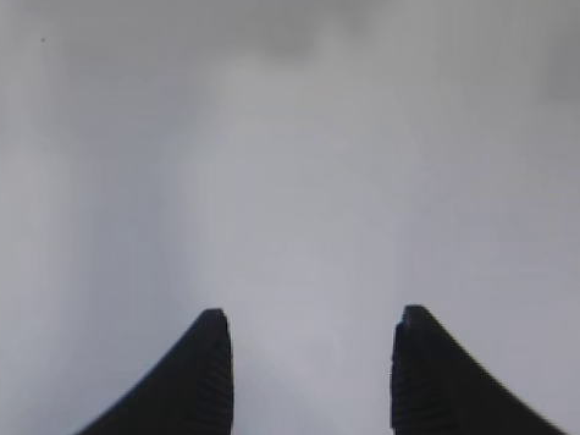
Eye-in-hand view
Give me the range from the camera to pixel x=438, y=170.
approx. 291 mm

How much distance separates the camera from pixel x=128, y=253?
approx. 292 mm

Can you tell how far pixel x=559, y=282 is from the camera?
approx. 303 mm

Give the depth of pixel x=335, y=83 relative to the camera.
approx. 281 mm

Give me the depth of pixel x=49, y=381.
approx. 302 mm

